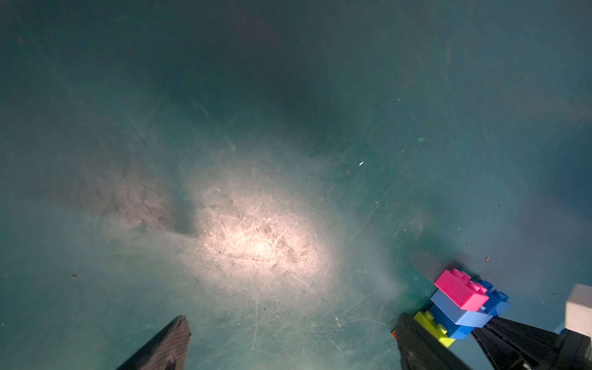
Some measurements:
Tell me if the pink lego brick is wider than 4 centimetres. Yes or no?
No.
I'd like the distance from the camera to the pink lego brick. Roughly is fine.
About 20 centimetres.
